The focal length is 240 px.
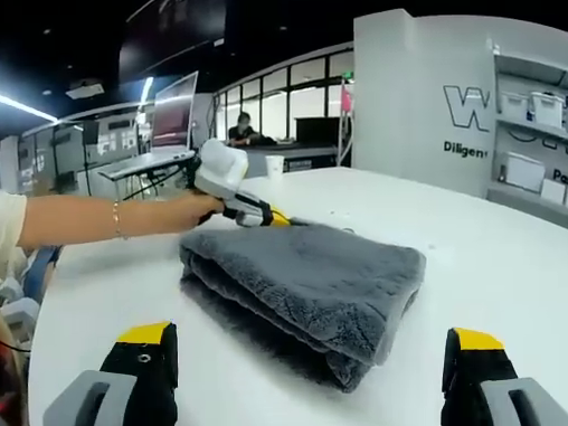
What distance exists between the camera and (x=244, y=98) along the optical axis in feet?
17.932

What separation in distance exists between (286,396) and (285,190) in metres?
0.612

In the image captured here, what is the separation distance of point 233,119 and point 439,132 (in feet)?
17.048

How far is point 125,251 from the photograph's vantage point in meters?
0.355

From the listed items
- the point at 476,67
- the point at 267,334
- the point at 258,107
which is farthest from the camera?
the point at 258,107

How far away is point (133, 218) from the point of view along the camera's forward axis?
28.7 centimetres

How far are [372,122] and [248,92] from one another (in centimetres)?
387.4

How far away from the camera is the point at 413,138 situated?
89.20 inches

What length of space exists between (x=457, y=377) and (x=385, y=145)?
2.840 metres

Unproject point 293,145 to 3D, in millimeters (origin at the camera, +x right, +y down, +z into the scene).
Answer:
(105, -793, 2727)

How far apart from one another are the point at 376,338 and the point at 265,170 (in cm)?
236.5

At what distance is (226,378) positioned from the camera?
15.2 cm

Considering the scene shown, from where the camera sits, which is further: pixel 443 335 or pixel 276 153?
pixel 276 153

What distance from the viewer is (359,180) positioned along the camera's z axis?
87.2 centimetres

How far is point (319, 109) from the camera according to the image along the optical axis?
12.742 ft

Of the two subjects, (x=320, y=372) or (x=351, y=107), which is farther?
(x=351, y=107)

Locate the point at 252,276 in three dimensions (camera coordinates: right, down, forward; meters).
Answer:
(-0.026, 0.052, 0.187)

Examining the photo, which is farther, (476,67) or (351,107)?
(351,107)

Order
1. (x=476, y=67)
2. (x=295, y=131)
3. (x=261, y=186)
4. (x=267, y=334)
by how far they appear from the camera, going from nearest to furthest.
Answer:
(x=267, y=334), (x=261, y=186), (x=476, y=67), (x=295, y=131)

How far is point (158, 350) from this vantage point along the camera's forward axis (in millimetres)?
73

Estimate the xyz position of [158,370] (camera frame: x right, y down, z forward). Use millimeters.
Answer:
(-47, 56, 63)

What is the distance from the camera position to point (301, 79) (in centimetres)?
399.9

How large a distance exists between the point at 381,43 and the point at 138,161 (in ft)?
9.370
